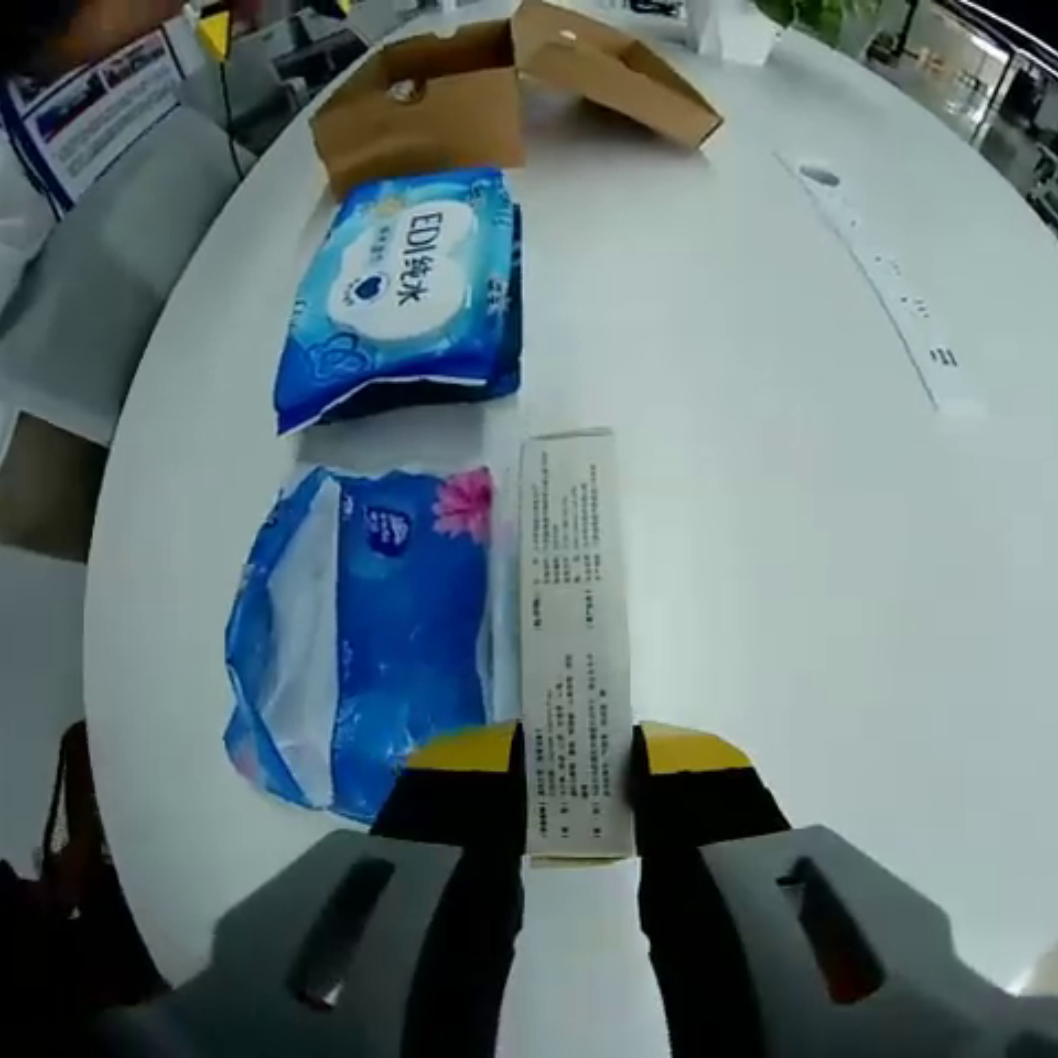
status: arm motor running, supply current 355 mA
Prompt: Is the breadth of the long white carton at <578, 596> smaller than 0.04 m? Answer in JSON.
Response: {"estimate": true}

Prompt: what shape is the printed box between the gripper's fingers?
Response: it's a long, narrow rectangular box.

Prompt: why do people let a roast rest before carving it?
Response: resting helps the meat hold on to its juices when it's cut.

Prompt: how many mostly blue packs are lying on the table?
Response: there are two mostly blue packs on the table.

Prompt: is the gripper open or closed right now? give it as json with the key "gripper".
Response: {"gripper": "open"}

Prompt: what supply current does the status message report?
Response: it reports a supply current of 355 mA.

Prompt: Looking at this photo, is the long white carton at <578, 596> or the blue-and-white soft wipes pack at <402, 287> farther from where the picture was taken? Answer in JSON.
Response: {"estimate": "blue-and-white soft wipes pack"}

